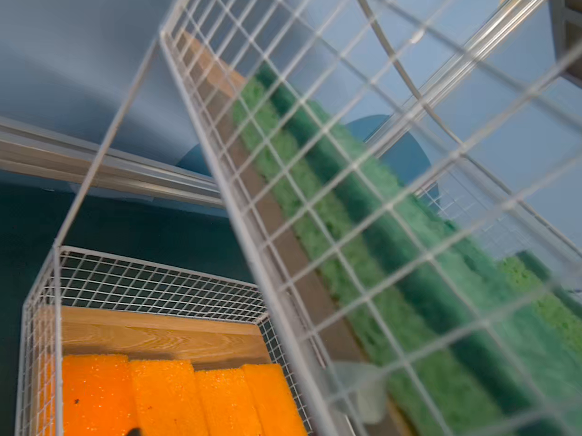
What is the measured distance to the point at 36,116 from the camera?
249 millimetres

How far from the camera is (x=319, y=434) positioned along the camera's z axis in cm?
7.1

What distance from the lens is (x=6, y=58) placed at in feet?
0.686

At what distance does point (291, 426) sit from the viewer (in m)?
0.343

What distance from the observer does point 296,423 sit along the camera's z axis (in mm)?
349

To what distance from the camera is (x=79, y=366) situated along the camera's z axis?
211 mm

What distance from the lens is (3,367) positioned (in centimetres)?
18.2

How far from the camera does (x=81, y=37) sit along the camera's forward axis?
23.4cm

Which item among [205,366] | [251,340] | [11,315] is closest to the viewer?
[11,315]

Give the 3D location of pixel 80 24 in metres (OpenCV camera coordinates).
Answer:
(-0.165, -0.142, 0.227)

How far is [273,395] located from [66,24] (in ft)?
1.267

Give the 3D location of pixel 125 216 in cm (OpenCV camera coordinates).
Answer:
(-20.8, -0.2, 36.0)

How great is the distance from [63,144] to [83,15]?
0.328 ft

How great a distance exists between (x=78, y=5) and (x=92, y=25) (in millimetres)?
15

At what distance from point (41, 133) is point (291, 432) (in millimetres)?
378

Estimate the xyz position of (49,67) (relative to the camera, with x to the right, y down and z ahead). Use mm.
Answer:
(-198, -117, 231)

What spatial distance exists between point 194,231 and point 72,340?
0.781 feet

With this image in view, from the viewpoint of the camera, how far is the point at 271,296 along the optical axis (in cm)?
8.5

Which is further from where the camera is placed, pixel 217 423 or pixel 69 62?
pixel 217 423

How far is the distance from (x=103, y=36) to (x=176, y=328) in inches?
10.37

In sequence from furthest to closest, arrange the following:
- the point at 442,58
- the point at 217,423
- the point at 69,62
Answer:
the point at 442,58, the point at 217,423, the point at 69,62

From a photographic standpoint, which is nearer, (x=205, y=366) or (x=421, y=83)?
(x=205, y=366)

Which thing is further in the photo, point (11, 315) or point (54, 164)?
point (54, 164)
